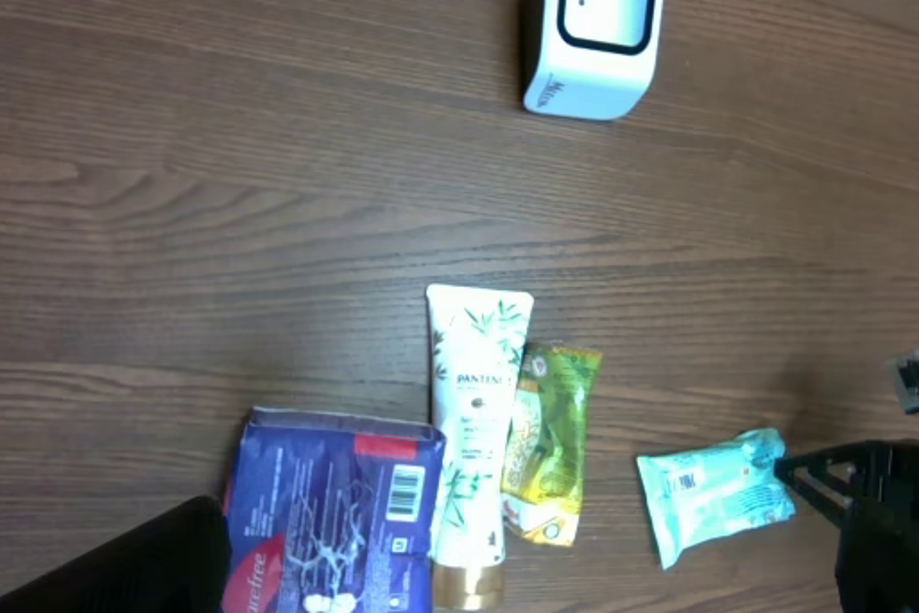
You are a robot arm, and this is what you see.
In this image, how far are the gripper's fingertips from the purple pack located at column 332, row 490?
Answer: 27.1 centimetres in a straight line.
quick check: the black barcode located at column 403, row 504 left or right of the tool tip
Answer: The black barcode located at column 403, row 504? left.
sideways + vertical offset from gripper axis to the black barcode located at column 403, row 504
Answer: Move 7.2 centimetres to the left and 17.8 centimetres down.
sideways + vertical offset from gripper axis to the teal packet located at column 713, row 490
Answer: The alignment correction needed for the teal packet located at column 713, row 490 in gripper coordinates is 15.2 centimetres to the right and 25.1 centimetres down.
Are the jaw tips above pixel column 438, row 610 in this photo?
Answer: Yes.
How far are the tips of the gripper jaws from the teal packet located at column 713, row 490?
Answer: 41.2 centimetres.
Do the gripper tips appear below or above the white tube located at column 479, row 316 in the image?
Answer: In the image, the gripper tips are below the white tube located at column 479, row 316.
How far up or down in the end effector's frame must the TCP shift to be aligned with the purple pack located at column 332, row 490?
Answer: In the tool frame, the vertical correction needed to align with the purple pack located at column 332, row 490 is 16.1 centimetres down.
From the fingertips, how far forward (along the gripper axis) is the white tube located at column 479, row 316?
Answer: 30.2 centimetres or so.
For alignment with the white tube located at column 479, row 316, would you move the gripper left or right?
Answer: Left, that's it.
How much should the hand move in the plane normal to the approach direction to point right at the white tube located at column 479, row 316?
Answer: Aligning the claw with the white tube located at column 479, row 316 in the end effector's frame takes 3.2 centimetres to the left and 10.4 centimetres down.
